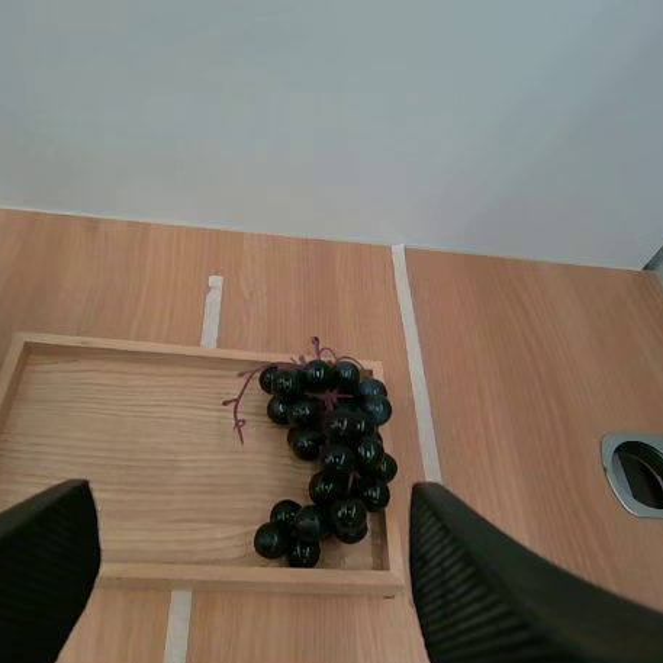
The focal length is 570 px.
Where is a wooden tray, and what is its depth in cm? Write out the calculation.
Pixel: (128, 417)
Edges: (169, 587), (190, 348)
Size in the image = sqrt((190 - 169)^2 + (587 - 348)^2) = 240 px
Physical size ≈ 15.9 cm
Depth = focal length * physical size / size in the image = 570 * 15.9 / 240 = 37.8 cm
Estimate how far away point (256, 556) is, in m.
0.34
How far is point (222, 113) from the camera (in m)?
0.42
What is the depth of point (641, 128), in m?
0.45
